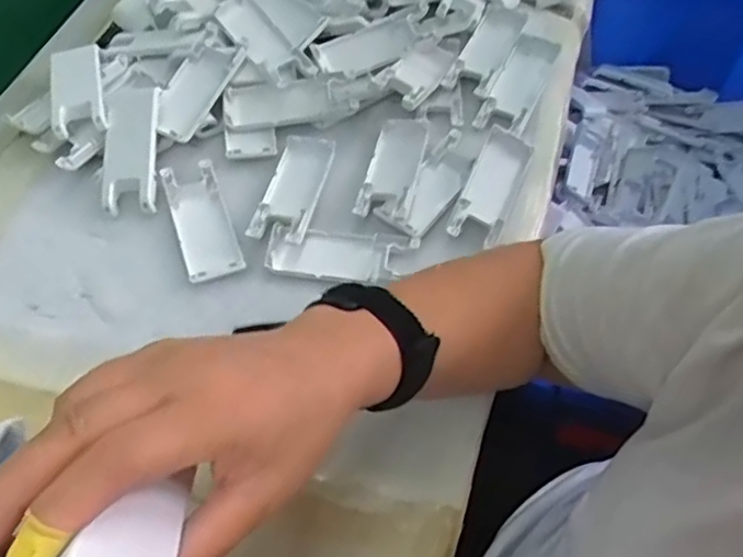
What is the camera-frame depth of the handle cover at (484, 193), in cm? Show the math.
Opposite edges: (500, 126), (453, 236)
Physical size across the view ≈ 9.1 cm
Size in pixels = sqrt((500 - 453)^2 + (236 - 126)^2) = 120 px
Focal length ≈ 680 px
Distance from the camera = focal length * physical size / size in pixels = 680 * 9.1 / 120 = 51.6 cm
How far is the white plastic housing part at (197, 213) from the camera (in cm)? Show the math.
Opposite edges: (170, 167), (202, 282)
Physical size across the view ≈ 8.7 cm
Size in pixels = sqrt((202 - 170)^2 + (282 - 167)^2) = 119 px
Distance from the camera = focal length * physical size / size in pixels = 680 * 8.7 / 119 = 49.7 cm
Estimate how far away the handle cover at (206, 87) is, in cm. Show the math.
Opposite edges: (237, 44), (173, 141)
Physical size across the view ≈ 9.2 cm
Size in pixels = sqrt((237 - 173)^2 + (141 - 44)^2) = 116 px
Distance from the camera = focal length * physical size / size in pixels = 680 * 9.2 / 116 = 53.9 cm
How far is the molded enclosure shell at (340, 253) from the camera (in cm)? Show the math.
Opposite edges: (270, 232), (416, 248)
Physical size across the view ≈ 10.6 cm
Size in pixels = sqrt((416 - 270)^2 + (248 - 232)^2) = 147 px
Distance from the camera = focal length * physical size / size in pixels = 680 * 10.6 / 147 = 49.0 cm
